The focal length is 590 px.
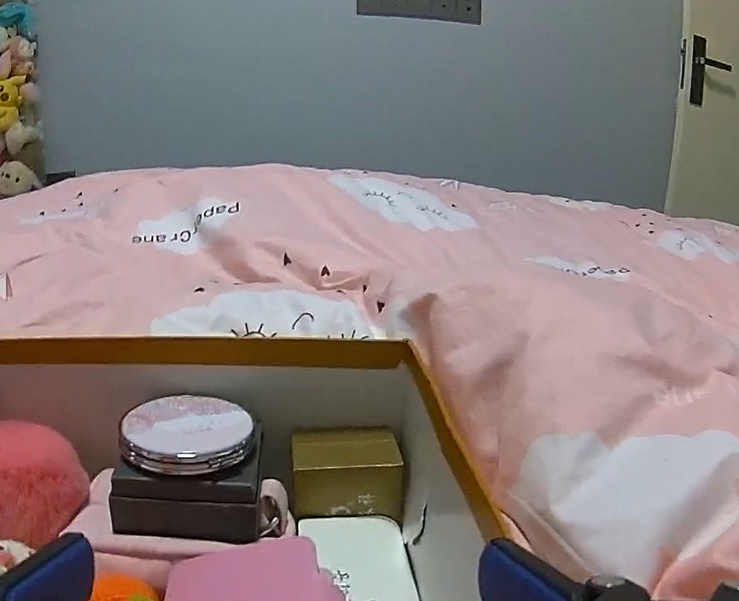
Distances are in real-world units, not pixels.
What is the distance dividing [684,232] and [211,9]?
1.663 metres

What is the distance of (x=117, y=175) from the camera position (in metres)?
1.253

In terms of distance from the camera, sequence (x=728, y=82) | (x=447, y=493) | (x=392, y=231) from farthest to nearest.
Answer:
(x=728, y=82) → (x=392, y=231) → (x=447, y=493)

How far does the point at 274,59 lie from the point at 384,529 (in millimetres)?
1955

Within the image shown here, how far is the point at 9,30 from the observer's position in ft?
5.616

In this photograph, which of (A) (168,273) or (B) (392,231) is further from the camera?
(B) (392,231)

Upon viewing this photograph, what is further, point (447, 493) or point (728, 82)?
point (728, 82)

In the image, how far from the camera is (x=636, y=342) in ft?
1.219

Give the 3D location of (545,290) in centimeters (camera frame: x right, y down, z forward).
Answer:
(12.6, -1.0, 42.1)

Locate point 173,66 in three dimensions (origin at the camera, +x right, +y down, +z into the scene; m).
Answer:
(-0.662, -0.856, 1.959)

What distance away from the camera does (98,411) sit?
0.315m

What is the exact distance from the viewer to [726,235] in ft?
3.543

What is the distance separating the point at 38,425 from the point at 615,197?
214.3 cm

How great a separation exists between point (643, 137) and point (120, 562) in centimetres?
219.4

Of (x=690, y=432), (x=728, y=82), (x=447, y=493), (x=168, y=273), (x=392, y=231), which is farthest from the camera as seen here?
(x=728, y=82)

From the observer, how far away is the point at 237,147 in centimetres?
207.6

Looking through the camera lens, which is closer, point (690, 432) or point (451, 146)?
point (690, 432)

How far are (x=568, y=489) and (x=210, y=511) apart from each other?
0.184 m

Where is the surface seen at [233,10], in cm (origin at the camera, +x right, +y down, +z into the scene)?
(-43.5, -102.9, 189.5)

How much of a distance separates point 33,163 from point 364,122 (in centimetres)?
122.7

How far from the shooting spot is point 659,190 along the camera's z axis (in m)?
2.045

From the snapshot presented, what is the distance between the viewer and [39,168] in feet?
6.578

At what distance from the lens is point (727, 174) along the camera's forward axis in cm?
193.0
